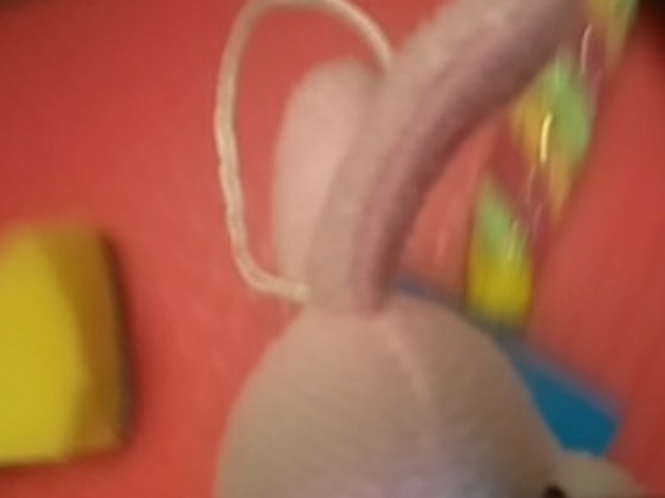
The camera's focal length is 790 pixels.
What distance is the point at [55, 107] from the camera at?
Maybe 0.186 meters.
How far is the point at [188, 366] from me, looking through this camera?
Approximately 0.175 meters.
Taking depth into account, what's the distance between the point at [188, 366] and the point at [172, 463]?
Estimated: 0.022 meters.
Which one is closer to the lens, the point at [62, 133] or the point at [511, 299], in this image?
The nearer one is the point at [511, 299].
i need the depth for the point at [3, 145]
Roughly 0.187 meters.
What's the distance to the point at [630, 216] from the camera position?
Its depth is about 0.165 meters.
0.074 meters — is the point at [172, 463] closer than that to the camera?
no
